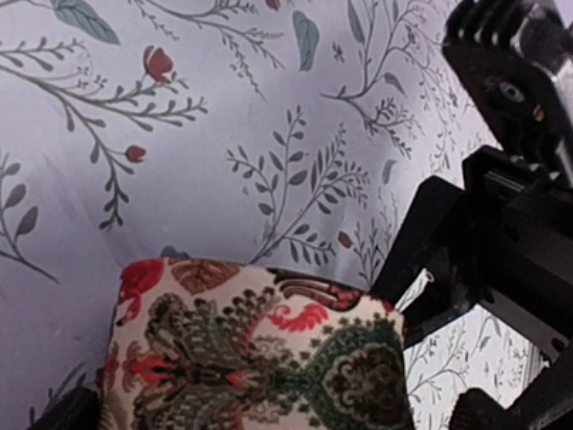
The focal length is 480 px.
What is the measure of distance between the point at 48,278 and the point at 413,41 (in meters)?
0.30

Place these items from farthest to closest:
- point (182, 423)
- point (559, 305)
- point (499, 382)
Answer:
1. point (499, 382)
2. point (559, 305)
3. point (182, 423)

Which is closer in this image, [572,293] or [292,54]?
[572,293]

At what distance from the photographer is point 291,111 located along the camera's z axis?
18.3 centimetres

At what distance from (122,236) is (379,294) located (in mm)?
90

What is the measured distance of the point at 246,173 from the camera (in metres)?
0.16

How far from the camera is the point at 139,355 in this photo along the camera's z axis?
80mm

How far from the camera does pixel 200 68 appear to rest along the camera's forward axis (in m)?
0.15

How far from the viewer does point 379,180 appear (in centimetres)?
23.1

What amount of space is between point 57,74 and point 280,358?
0.09 meters

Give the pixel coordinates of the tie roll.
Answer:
(250, 386)

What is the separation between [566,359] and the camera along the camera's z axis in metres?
0.11

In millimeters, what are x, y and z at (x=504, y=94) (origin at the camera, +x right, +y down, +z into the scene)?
(49, -26, 98)

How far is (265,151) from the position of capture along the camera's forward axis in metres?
0.17

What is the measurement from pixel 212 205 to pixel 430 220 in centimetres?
7.7

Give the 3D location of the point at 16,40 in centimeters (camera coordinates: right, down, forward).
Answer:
(-6.5, -4.1, 9.9)

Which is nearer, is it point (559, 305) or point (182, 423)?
point (182, 423)

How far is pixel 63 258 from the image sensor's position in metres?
0.10
